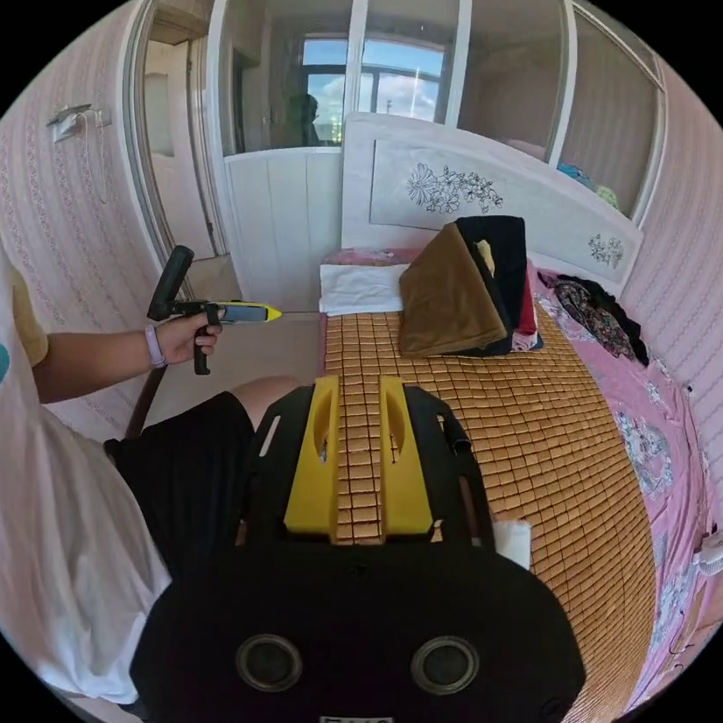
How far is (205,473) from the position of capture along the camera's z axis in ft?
0.725

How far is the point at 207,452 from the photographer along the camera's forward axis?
23.9 cm

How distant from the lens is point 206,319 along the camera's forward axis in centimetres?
31.0

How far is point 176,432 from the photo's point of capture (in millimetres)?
241

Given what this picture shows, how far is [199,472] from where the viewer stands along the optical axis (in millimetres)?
218
